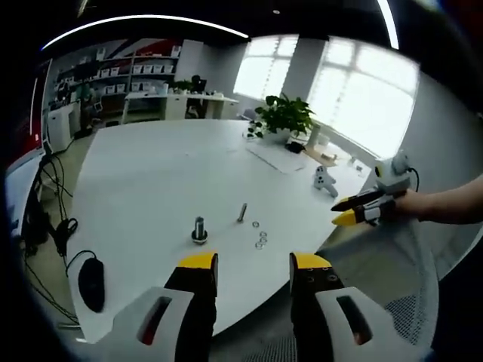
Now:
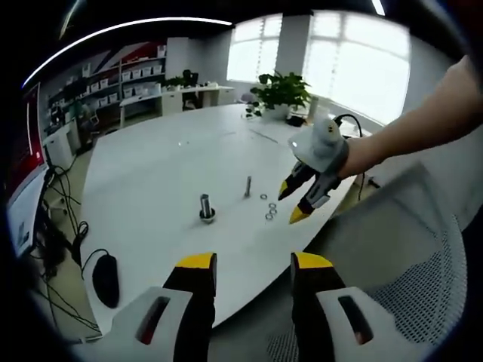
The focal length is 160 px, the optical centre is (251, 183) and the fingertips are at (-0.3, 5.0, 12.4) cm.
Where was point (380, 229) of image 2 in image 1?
[365, 270]
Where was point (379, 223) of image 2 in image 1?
[365, 264]
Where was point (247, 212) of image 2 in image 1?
[239, 237]
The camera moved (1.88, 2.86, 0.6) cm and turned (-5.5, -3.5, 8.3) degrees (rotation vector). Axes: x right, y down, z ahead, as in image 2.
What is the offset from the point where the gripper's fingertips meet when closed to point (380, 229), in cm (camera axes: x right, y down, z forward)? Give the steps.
Match in image 1: (365, 270)
Lens distortion: too large to triangulate
Depth ≈ 21.1 cm
Right of the camera ≈ 23.6 cm
Down from the camera ≈ 8.4 cm
Offset = (right, down, depth) − fingertips = (23.6, 8.4, 21.1) − (-0.3, 5.0, 12.4) = (23.9, 3.4, 8.7) cm
Would the fingertips close on that exact spot? no
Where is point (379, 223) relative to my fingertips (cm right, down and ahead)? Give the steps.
Match in image 1: (365, 264)
Lens distortion: too large to triangulate
Depth ≈ 22.2 cm
Right of the camera ≈ 24.3 cm
Down from the camera ≈ 7.6 cm
Offset = (right, down, depth) − fingertips = (24.3, 7.6, 22.2) − (-0.3, 5.0, 12.4) = (24.6, 2.6, 9.8) cm
Would the fingertips close on that exact spot? no
